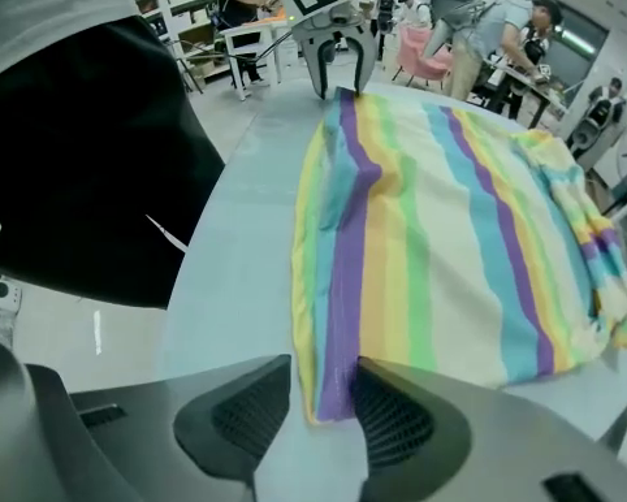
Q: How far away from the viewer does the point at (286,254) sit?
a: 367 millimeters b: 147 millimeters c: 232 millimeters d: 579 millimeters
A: b
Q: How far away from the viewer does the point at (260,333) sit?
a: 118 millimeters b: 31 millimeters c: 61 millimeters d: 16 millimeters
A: a
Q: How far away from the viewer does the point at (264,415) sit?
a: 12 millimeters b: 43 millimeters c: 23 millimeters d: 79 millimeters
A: d
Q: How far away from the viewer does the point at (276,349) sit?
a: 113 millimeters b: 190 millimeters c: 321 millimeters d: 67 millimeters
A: a
